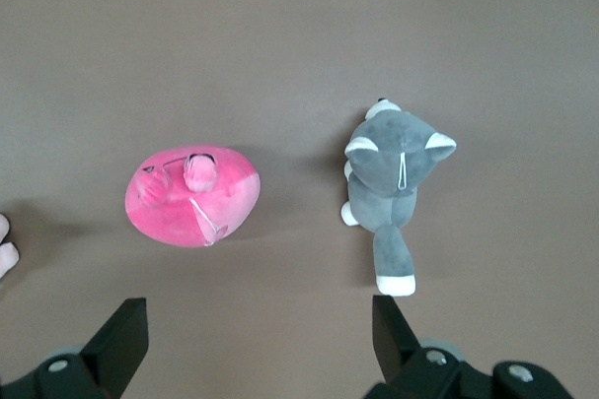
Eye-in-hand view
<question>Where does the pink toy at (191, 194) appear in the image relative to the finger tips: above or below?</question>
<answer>above</answer>
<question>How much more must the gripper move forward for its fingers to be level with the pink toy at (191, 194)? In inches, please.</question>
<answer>12.3</answer>
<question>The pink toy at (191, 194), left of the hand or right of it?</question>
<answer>left</answer>
